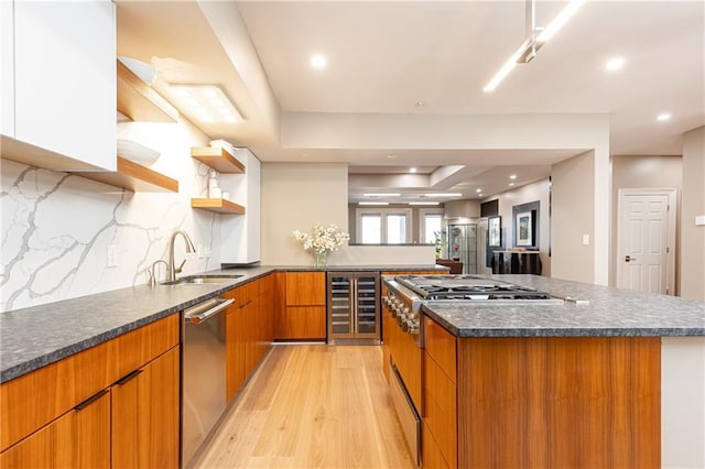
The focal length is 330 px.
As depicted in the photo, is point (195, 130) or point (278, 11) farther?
point (195, 130)

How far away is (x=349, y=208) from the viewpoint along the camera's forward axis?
1087 centimetres

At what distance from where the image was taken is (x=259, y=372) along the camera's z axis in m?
2.98

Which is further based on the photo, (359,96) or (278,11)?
(359,96)

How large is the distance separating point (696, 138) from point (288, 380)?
223 inches

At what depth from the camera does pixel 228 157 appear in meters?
3.09

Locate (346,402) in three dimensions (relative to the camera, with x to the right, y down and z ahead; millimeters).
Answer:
(-44, 1227, 2434)

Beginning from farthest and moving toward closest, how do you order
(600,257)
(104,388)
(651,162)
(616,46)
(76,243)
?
1. (651,162)
2. (600,257)
3. (616,46)
4. (76,243)
5. (104,388)

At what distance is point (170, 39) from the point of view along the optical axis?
1.69 m

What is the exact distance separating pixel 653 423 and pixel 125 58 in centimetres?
250

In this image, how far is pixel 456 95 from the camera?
10.7ft

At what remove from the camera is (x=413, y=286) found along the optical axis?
1855mm

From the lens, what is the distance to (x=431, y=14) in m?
2.11

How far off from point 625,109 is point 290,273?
13.4 ft

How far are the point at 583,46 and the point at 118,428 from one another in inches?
137

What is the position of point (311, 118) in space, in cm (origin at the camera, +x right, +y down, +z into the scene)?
(-45, -128, 366)

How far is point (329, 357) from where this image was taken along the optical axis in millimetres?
3402

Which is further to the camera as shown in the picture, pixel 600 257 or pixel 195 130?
pixel 600 257

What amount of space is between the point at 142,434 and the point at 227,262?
252cm

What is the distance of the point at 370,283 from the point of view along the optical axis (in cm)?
382

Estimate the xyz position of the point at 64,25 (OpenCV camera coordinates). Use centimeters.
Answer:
(-99, -72, 115)

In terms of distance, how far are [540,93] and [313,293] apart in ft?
10.1

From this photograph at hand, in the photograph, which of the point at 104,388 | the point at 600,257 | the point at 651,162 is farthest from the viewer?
the point at 651,162
